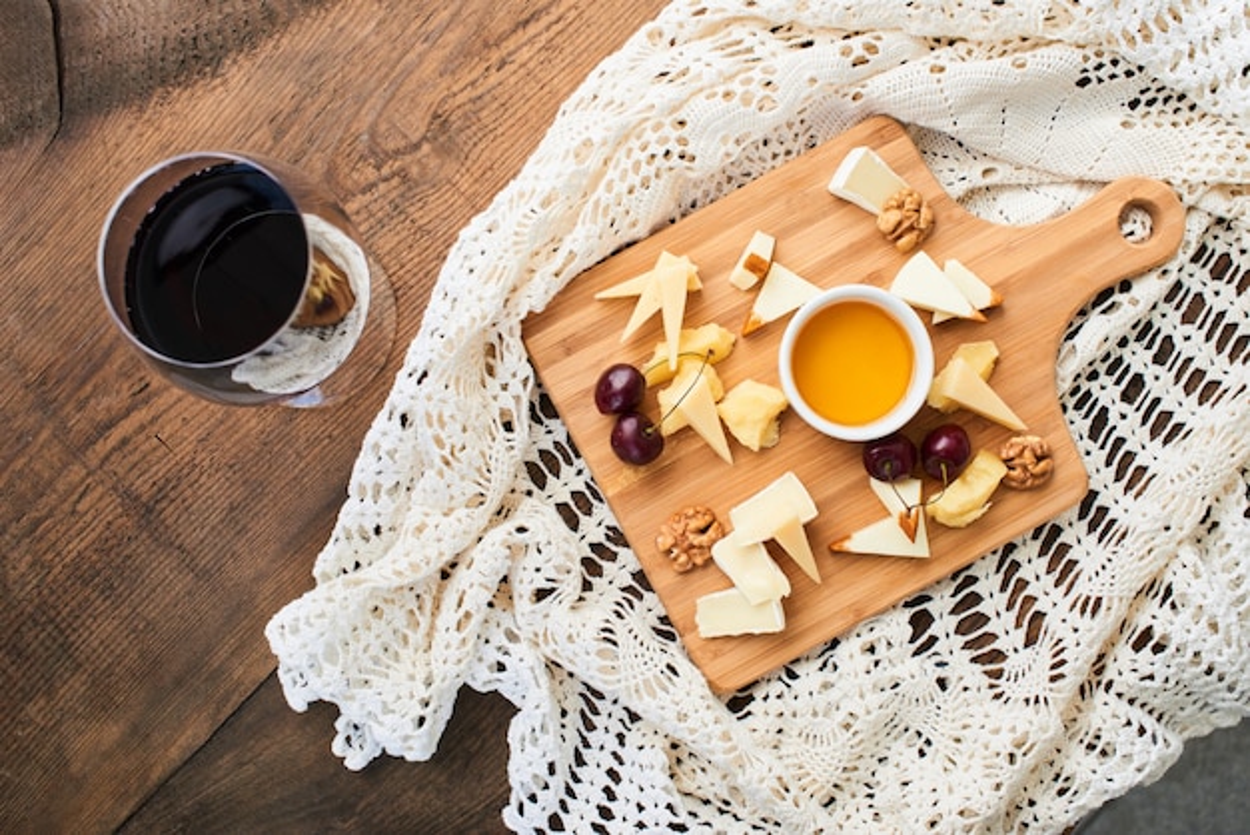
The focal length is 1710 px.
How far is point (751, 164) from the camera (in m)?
0.869
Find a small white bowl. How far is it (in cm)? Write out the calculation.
Position in the image: (917, 364)
Edge pixels: (829, 290), (889, 432)
Size in the image = √((889 - 829)² + (432 - 290)²) = 154 px
Physical size ≈ 7.5 cm
Distance from the camera = focal length × physical size / size in the image = 1710 × 7.5 / 154 = 83.3 cm
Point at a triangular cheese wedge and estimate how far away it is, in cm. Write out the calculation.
Position in the image: (885, 540)
Edge pixels: (829, 546), (927, 540)
Size in the image = √((927 - 829)² + (546 - 540)²) = 98 px
Physical size ≈ 4.9 cm
Distance from the camera = focal length × physical size / size in the image = 1710 × 4.9 / 98 = 85.5 cm
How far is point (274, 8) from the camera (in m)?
0.870
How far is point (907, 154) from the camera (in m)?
0.858
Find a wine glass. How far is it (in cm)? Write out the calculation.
Position in the image: (244, 282)
Edge pixels: (112, 208), (384, 362)
Size in the image = √((384 - 112)² + (362 - 208)²) = 313 px
Physical size ≈ 13.6 cm
Distance from the camera = focal length × physical size / size in the image = 1710 × 13.6 / 313 = 74.3 cm
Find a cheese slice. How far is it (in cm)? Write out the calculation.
Position in the image: (671, 306)
Edge pixels: (671, 266), (673, 370)
Size in the image = √((673 - 671)² + (370 - 266)²) = 104 px
Physical size ≈ 5.1 cm
Distance from the camera = focal length × physical size / size in the image = 1710 × 5.1 / 104 = 83.9 cm
